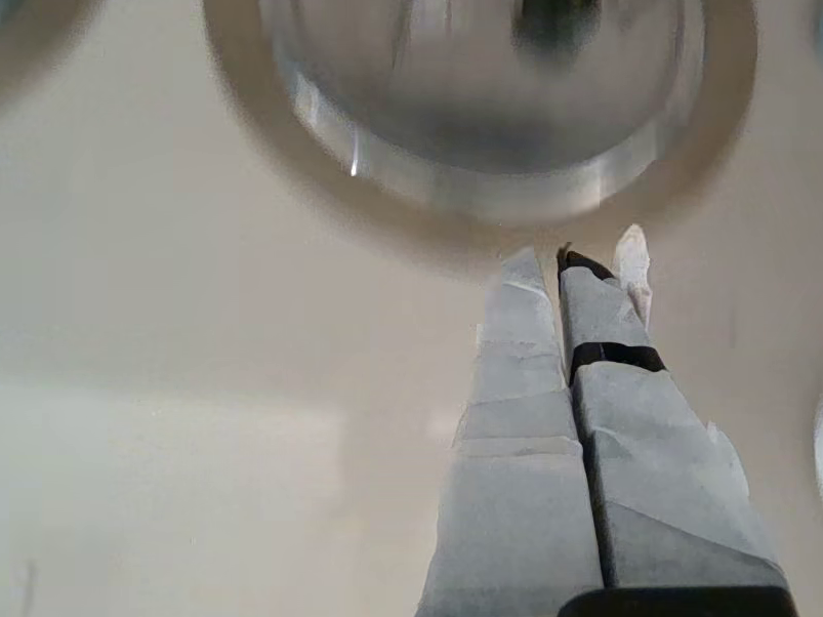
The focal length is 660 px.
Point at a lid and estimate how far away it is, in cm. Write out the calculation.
Position in the image: (481, 105)
Edge pixels: (282, 77), (701, 77)
Span in pixels = 701 - 282 = 419 px
Real span ≈ 23.6 cm
Depth = focal length * real span / span in pixels = 660 * 23.6 / 419 = 37.2 cm
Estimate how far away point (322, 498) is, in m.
0.314
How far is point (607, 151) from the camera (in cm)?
37.3
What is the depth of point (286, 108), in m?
0.344
